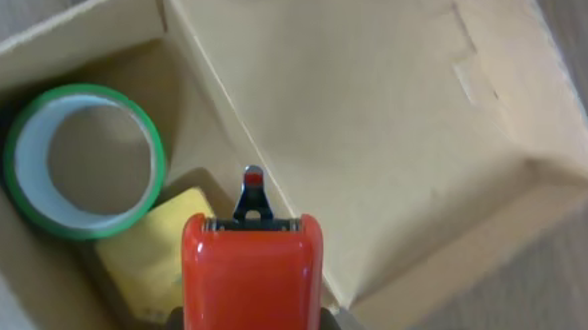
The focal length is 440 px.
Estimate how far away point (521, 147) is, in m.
0.23
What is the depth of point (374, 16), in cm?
22.0
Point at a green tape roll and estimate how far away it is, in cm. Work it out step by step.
Location: (56, 215)
Edges: (4, 162), (165, 162)
Apparent size = 165 - 4 = 161 px
Actual size ≈ 8.9 cm
Distance from the camera = focal length * actual size / apparent size = 440 * 8.9 / 161 = 24.3 cm
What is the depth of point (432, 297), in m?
0.20
